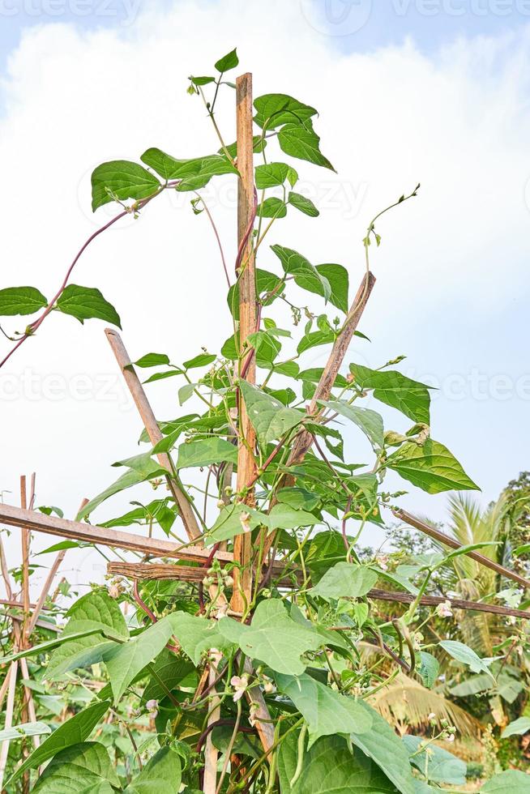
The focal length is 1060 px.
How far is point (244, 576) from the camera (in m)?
1.647
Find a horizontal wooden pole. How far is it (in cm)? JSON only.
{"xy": [172, 572], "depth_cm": 161.5}
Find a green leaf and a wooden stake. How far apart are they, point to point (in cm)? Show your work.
Green leaf: pixel (257, 519), depth ≈ 155.9 cm
Wooden stake: pixel (244, 328), depth ≈ 175.4 cm
Gap across the image ≈ 29.6 cm
Depth gap = 175.4 − 155.9 = 19.5 cm
Distance = √(gap across the image² + depth gap²) = √(29.6² + 19.5²) = 35.4 cm
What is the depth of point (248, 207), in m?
1.776
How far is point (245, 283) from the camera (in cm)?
175.6
